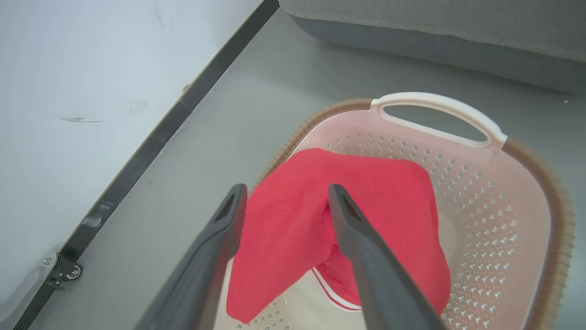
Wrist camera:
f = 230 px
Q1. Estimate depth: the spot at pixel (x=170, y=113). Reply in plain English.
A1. The camera's distance to the spot at pixel (x=170, y=113) comes out to 57.5 centimeters.

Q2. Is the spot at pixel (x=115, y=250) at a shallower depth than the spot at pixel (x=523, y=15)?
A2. No.

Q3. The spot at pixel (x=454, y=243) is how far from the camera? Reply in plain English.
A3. The range from the camera to the spot at pixel (x=454, y=243) is 26.7 centimeters.

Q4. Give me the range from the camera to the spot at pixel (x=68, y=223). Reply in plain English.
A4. The camera's distance to the spot at pixel (x=68, y=223) comes out to 50.0 centimeters.

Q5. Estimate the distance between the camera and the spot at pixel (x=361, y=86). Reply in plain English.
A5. The picture puts the spot at pixel (x=361, y=86) at a depth of 44.7 centimeters.

